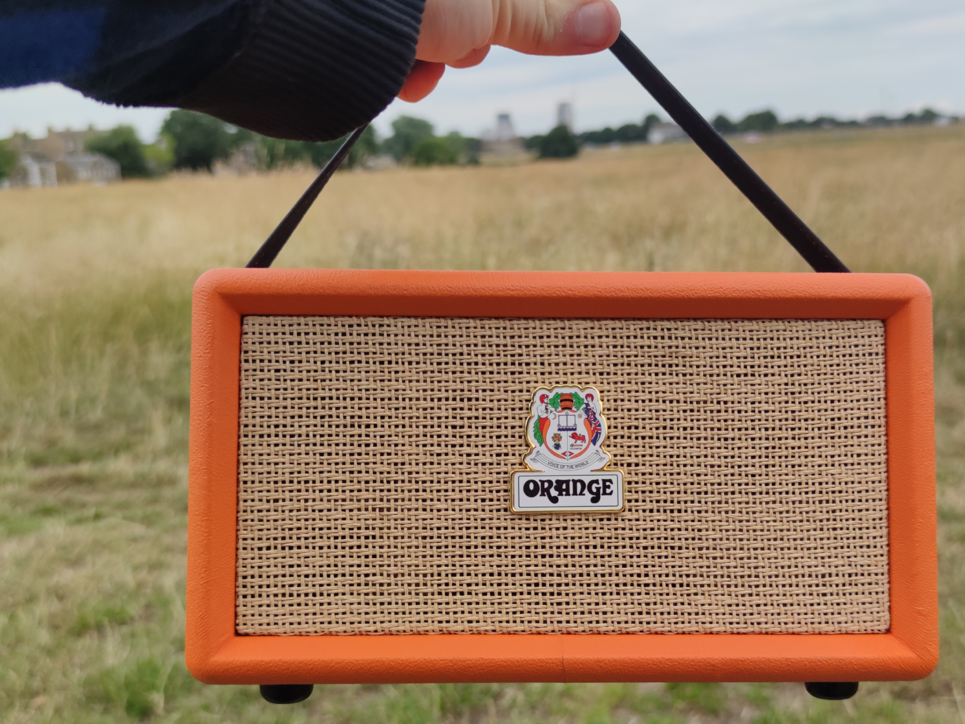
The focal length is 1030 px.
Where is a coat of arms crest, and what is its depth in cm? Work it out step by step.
Location: (566, 456)
Edges: (565, 387), (568, 510)
Size in the image = √((568 - 565)² + (510 - 387)²) = 123 px
Actual size ≈ 4.5 cm
Distance = focal length × actual size / size in the image = 1030 × 4.5 / 123 = 37.7 cm
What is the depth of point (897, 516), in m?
0.38
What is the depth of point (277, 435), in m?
0.37
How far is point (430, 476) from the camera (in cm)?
37.1
